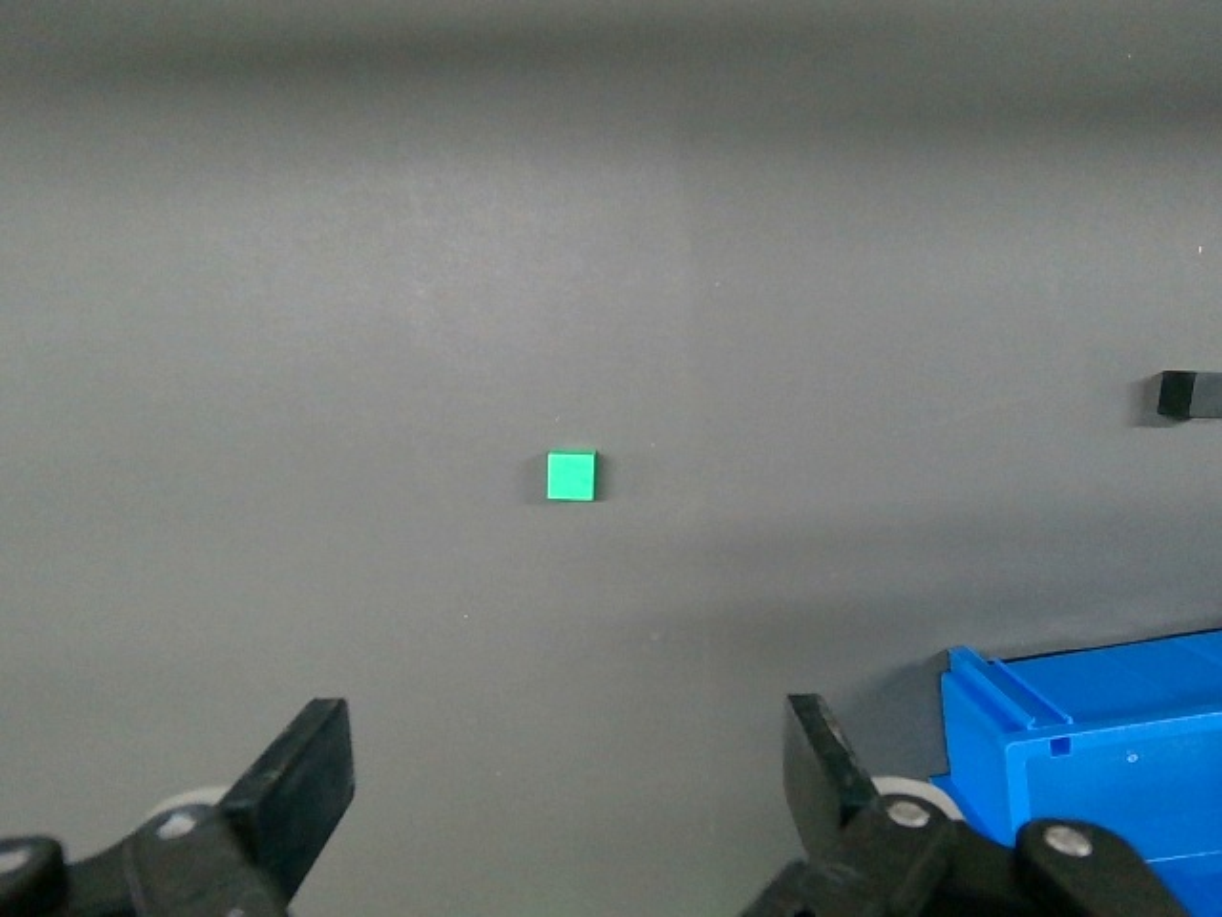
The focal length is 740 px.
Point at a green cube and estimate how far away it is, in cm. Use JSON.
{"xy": [569, 478], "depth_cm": 57.7}
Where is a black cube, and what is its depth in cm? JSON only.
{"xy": [1180, 398], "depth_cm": 57.9}
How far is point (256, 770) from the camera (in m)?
0.12
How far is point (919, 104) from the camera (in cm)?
56.5
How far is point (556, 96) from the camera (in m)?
0.57
